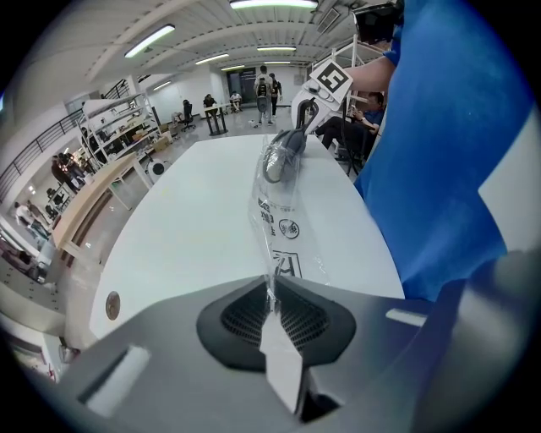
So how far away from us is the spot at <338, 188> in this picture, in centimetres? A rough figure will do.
29

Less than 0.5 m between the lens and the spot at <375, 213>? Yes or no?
Yes

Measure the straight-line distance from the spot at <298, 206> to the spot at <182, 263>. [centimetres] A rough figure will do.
24

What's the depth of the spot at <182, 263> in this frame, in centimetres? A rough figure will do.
18

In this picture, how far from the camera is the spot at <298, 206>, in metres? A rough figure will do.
0.25

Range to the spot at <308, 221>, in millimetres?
231

